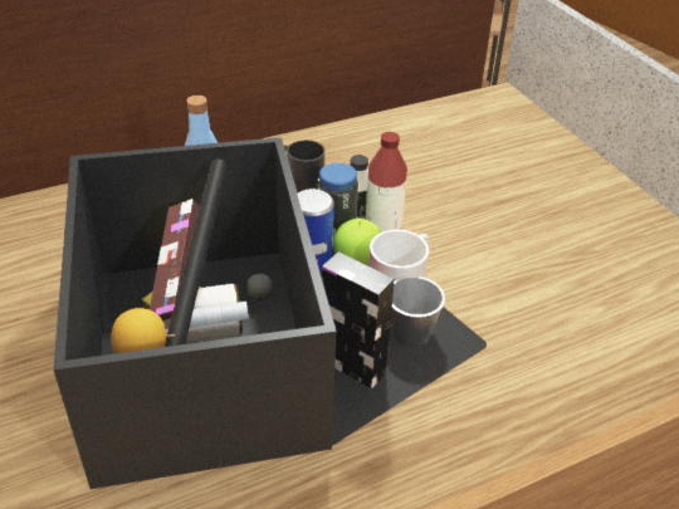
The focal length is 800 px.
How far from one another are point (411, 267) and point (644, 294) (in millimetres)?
396

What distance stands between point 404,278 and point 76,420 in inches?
19.59

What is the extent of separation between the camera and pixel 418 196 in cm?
145.1

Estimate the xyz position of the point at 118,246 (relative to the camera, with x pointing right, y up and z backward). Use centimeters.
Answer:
(-34.0, 1.2, -124.3)

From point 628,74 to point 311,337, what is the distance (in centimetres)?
88.6

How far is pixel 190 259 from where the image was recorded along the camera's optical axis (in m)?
1.05

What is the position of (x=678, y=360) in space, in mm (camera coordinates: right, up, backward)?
(496, -155, -1167)

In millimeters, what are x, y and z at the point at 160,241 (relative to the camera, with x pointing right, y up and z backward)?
(-279, 20, -1253)

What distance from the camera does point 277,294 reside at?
4.084ft

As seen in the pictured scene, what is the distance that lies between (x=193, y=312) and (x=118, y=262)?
30.0cm

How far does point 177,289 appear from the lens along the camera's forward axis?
105.4 cm

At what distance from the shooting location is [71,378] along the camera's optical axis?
2.804 feet

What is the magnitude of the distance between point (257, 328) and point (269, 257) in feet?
0.53

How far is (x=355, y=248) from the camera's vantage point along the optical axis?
4.090 ft

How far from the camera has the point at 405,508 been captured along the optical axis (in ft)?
3.20

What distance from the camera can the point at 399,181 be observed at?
4.182ft

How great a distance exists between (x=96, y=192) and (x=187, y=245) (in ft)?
0.59

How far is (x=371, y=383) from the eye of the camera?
110.5 cm
